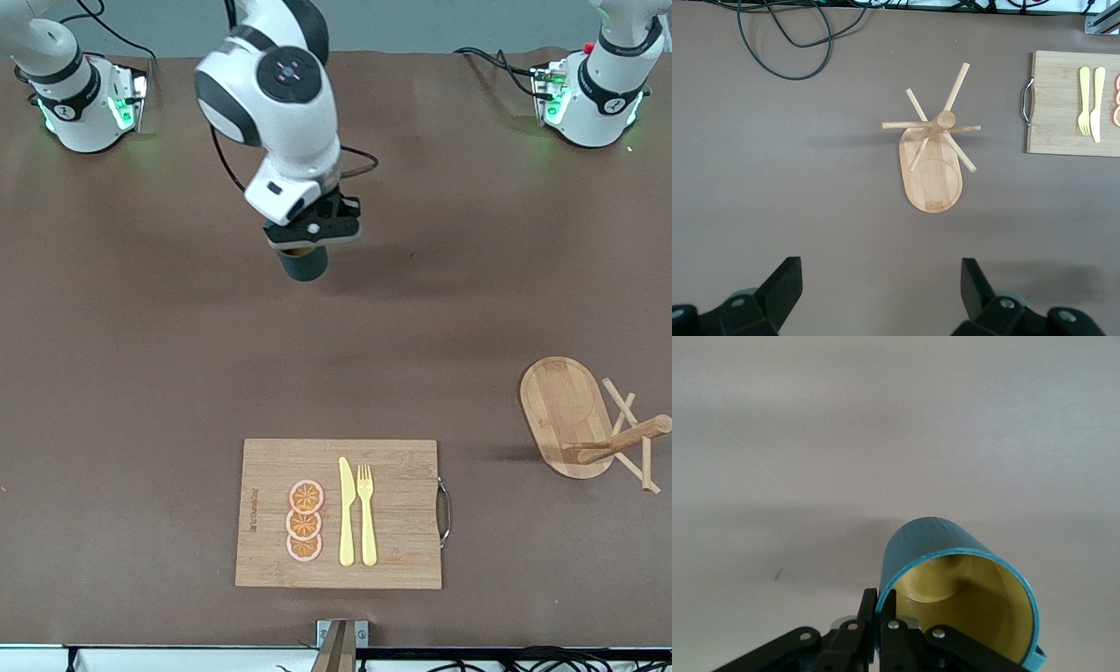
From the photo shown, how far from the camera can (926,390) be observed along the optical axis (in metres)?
0.311

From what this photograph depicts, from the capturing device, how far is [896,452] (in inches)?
12.73

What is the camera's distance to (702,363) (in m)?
0.320

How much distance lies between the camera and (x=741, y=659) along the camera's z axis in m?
0.095

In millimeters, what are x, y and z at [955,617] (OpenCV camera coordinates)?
(41, 80, 191)

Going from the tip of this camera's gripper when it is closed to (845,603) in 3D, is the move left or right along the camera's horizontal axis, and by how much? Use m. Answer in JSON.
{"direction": "left", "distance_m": 0.058}

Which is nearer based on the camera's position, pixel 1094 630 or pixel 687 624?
pixel 1094 630

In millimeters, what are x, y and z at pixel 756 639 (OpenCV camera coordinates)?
(-197, 187, 374)

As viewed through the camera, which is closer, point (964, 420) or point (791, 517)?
point (964, 420)

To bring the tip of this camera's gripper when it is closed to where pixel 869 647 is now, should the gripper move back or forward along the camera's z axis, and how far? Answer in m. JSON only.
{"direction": "back", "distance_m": 0.037}

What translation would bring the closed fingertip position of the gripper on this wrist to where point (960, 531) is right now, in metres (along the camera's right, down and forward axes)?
(0.058, -0.040, 0.040)

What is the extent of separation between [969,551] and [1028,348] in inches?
11.22

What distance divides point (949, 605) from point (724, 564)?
0.311m

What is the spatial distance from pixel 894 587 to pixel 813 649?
0.113 m

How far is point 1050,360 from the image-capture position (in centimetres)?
30.1

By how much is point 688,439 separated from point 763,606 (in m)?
0.235

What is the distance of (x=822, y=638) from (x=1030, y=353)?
1.132ft

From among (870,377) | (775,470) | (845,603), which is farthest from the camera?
(845,603)

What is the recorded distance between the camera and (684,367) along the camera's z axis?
32.2cm

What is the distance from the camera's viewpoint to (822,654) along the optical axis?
0.092 meters

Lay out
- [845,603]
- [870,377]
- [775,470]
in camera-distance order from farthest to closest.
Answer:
[845,603] > [775,470] > [870,377]

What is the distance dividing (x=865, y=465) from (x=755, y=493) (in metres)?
0.145

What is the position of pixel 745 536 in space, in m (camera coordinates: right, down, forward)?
(-0.199, 0.041, 0.350)

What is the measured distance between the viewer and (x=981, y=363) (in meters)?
0.305

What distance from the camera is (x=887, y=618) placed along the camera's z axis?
12.8 cm

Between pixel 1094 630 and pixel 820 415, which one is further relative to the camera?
pixel 1094 630

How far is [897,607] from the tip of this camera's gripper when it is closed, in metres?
0.039
